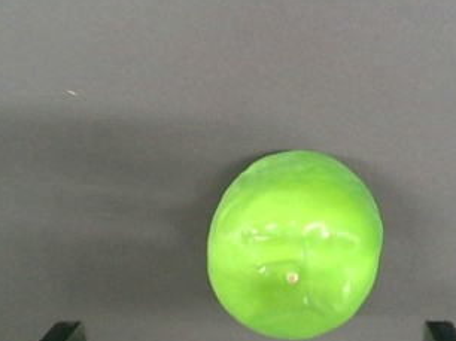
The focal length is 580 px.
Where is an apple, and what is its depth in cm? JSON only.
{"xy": [294, 244], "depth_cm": 22.7}
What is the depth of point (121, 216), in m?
0.293
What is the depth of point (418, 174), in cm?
28.4
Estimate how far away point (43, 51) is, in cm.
27.5
